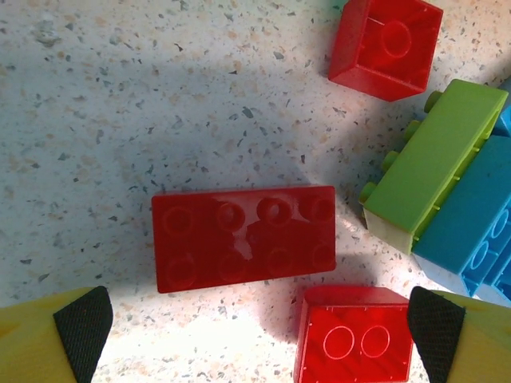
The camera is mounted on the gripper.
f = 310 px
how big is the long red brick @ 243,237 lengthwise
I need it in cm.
6.2 cm
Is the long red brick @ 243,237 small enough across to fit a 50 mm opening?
Yes
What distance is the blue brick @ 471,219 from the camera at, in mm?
121 mm
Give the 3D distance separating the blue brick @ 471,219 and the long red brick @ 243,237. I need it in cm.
9.1 cm
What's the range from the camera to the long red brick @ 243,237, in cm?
10.4 cm
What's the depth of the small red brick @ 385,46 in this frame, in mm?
112 mm
